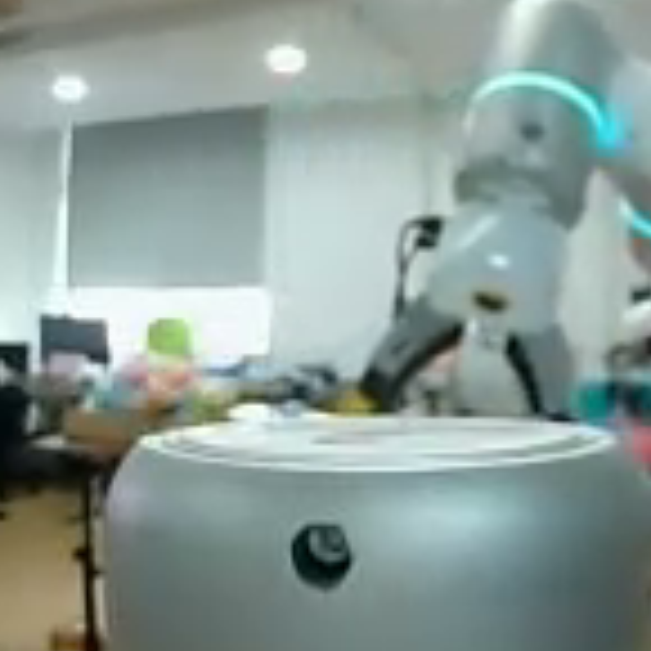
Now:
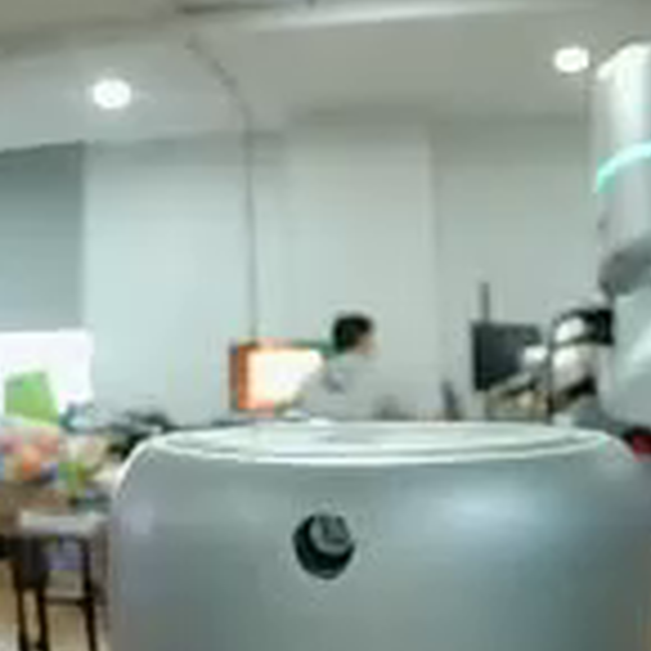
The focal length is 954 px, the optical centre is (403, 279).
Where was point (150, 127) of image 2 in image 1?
[325, 92]
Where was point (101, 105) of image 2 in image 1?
[275, 70]
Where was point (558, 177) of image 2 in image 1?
out of view
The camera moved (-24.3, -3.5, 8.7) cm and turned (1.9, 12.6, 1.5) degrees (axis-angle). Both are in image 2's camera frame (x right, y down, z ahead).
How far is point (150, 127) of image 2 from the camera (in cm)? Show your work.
Same point in image 1: (325, 92)
Lens distortion: too large to triangulate
Depth ≈ 522.3 cm
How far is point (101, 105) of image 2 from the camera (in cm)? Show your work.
Same point in image 1: (275, 70)
Lens distortion: too large to triangulate
Depth ≈ 480.1 cm
